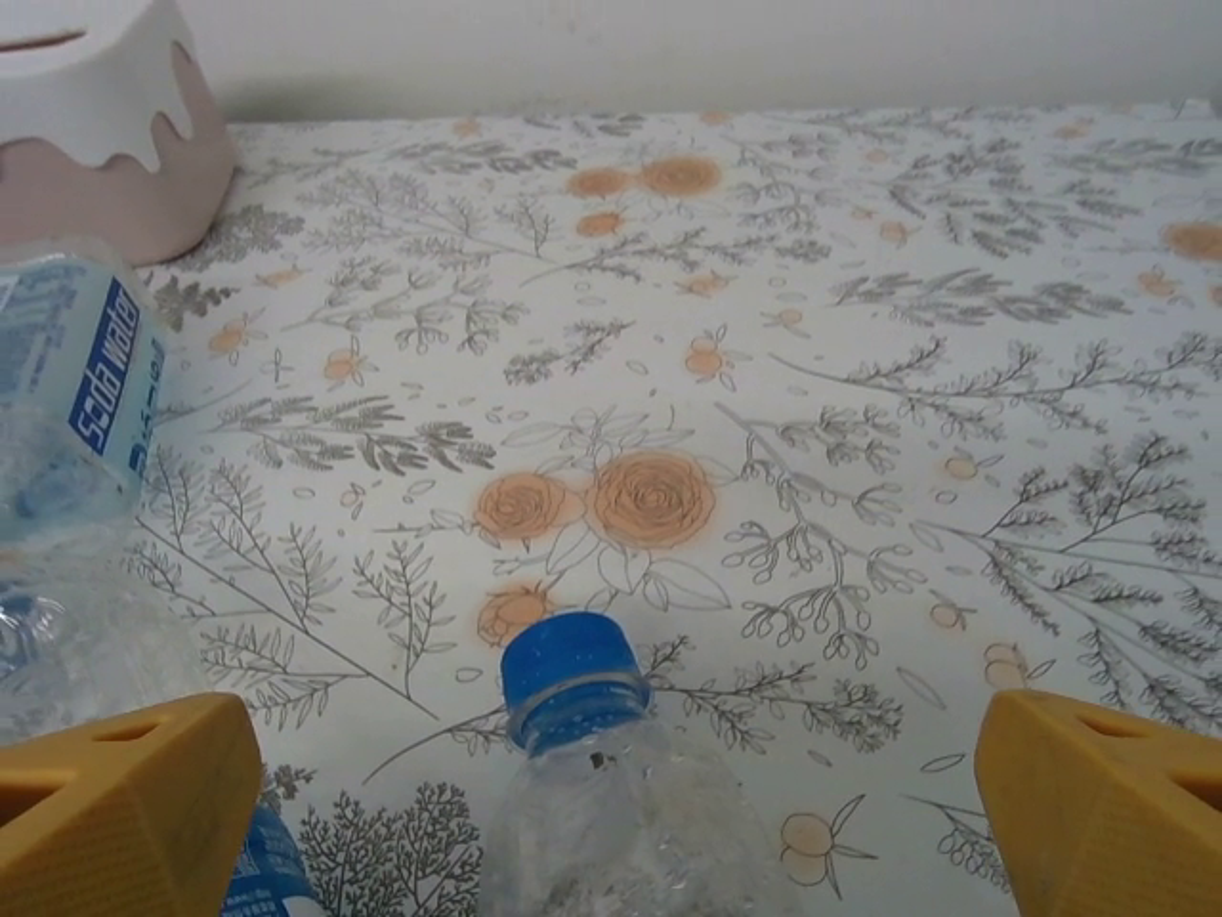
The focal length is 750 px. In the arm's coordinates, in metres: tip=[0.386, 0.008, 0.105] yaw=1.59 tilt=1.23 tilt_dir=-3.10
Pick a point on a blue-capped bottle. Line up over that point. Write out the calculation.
Blue-capped bottle: at (621, 820)
Going straight down, the gripper lands at: (638, 841)
Offset right in the image: about -0.003 m
Offset up in the image: about 0.004 m
Image right, in the arm's axes = (cos(yaw), sin(yaw)) = (cos(1.59), sin(1.59)) = (-0.019, 1.000)
Image up, in the arm's axes = (-sin(yaw), cos(yaw)) = (-1.000, -0.019)
Move = offset right * image right + offset up * image up = -0.003 * (-0.019, 1.000) + 0.004 * (-1.000, -0.019) = (-0.004, -0.003) m
Goal = tip + move = (0.386, 0.008) + (-0.004, -0.003) = (0.382, 0.005) m
Distance to move = sqrt((-0.004)^2 + (-0.003)^2) = 0.005 m
Already lined up (within 0.02 m)? 0.005 < 0.02, so yes
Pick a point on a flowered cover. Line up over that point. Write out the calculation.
Flowered cover: at (833, 400)
Going straight down, the gripper lands at: (638, 841)
Offset right in the image: about 0.068 m
Offset up in the image: about 0.152 m
Image right, in the arm's axes = (cos(yaw), sin(yaw)) = (cos(1.59), sin(1.59)) = (-0.019, 1.000)
Image up, in the arm's axes = (-sin(yaw), cos(yaw)) = (-1.000, -0.019)
Move = offset right * image right + offset up * image up = 0.068 * (-0.019, 1.000) + 0.152 * (-1.000, -0.019) = (-0.153, 0.065) m
Goal = tip + move = (0.386, 0.008) + (-0.153, 0.065) = (0.233, 0.073) m
Distance to move = sqrt((-0.153)^2 + 0.065^2) = 0.166 m
Already lined up (within 0.02 m)? 0.166 >= 0.02, so no
